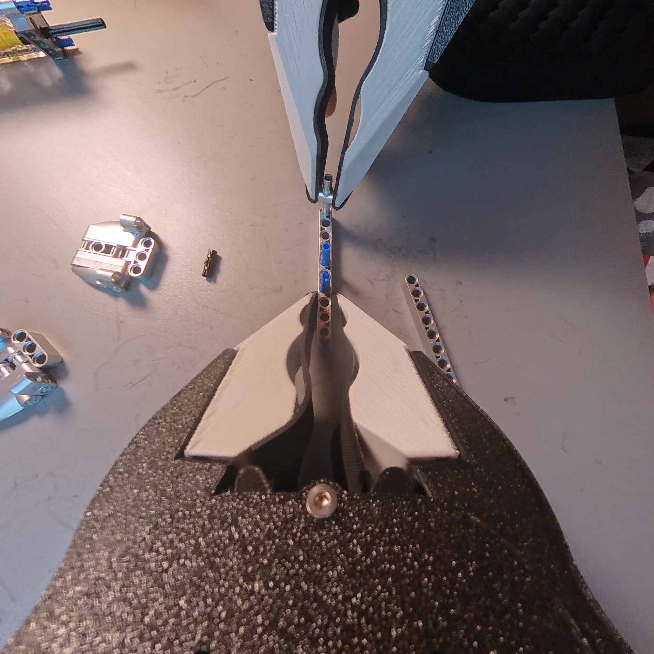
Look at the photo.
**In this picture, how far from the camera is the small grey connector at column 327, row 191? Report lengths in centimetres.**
The camera is 14.7 centimetres from the small grey connector at column 327, row 191.

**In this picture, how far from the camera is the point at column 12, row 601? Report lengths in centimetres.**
The camera is 11.6 centimetres from the point at column 12, row 601.

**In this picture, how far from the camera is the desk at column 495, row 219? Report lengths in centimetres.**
The camera is 17.4 centimetres from the desk at column 495, row 219.

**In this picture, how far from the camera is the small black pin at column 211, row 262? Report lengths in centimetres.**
The camera is 15.3 centimetres from the small black pin at column 211, row 262.

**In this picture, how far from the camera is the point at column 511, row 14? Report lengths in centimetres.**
The camera is 19.0 centimetres from the point at column 511, row 14.

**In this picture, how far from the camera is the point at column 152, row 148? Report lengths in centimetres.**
The camera is 17.3 centimetres from the point at column 152, row 148.

